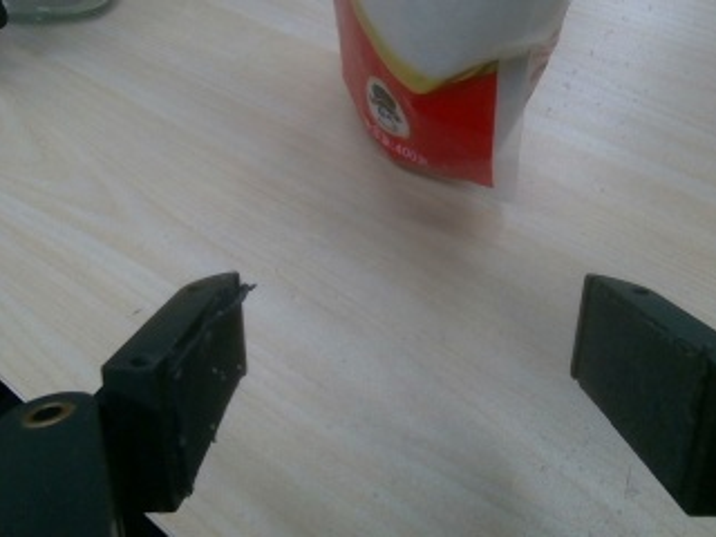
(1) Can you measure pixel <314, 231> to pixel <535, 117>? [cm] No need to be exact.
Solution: 10
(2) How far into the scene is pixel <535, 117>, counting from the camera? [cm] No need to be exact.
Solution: 20
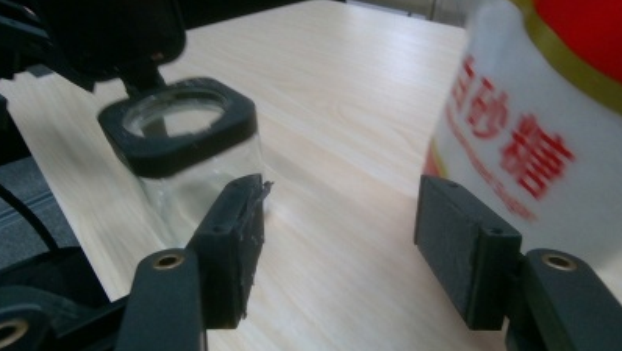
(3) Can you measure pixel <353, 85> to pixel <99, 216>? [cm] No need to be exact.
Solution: 28
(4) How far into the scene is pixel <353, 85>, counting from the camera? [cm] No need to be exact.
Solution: 39
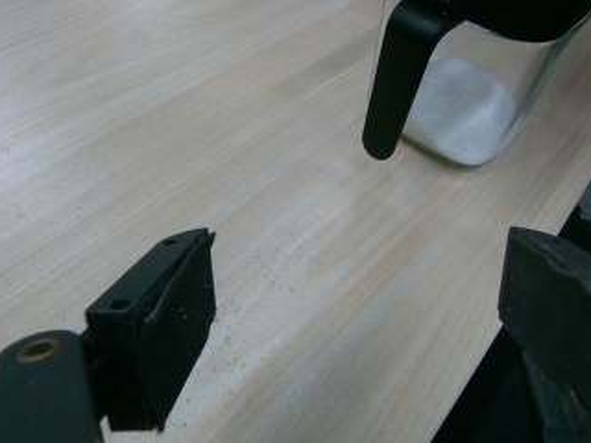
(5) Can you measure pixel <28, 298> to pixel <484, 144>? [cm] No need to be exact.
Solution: 19
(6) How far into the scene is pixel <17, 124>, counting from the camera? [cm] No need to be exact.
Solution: 20
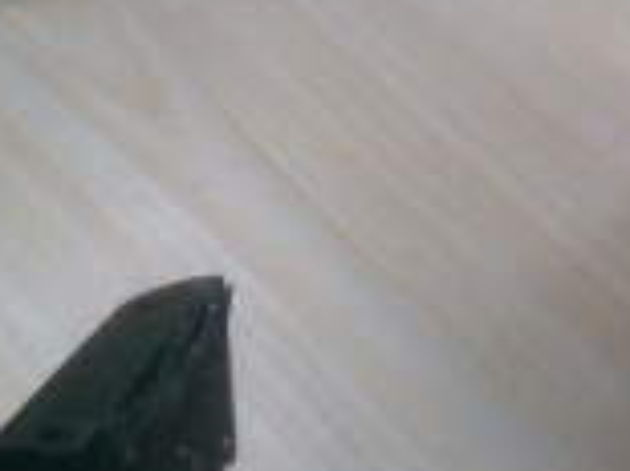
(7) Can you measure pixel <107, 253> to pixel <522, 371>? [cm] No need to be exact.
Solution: 8
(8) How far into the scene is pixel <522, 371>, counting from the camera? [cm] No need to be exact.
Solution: 16
